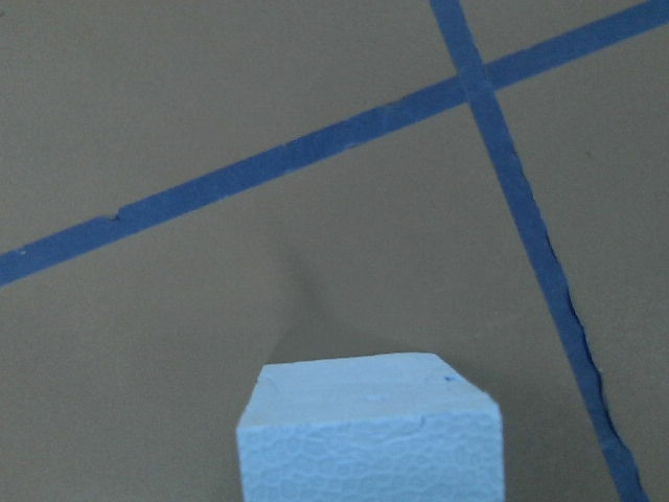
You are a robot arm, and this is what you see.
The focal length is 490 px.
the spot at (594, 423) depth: 17.7 cm
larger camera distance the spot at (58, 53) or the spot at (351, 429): the spot at (58, 53)
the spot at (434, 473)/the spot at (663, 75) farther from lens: the spot at (663, 75)
